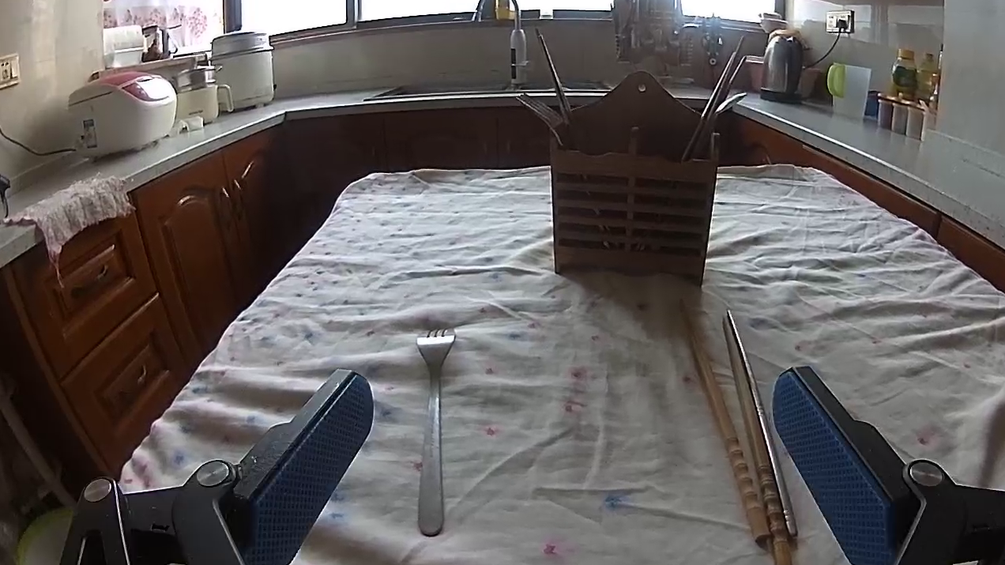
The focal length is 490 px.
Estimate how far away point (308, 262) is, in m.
0.468
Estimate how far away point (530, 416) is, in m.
0.281
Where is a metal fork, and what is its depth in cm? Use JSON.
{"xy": [435, 341], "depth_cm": 33.2}
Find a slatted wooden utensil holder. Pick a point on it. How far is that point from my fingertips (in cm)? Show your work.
Where the fingertips would meet: pixel (566, 358), depth ≈ 13.1 cm
Slatted wooden utensil holder: pixel (629, 206), depth ≈ 43.0 cm
Forward = object depth - fingertip depth = 43.0 - 13.1 = 29.9 cm
Right of the fingertips ≈ 5.5 cm
Down from the fingertips ≈ -5.7 cm
Distance = √(forward² + right² + down²) = √(29.9² + 5.5² + (-5.7)²) = 30.9 cm
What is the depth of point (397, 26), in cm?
183.0
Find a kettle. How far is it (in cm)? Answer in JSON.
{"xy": [782, 60], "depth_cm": 143.1}
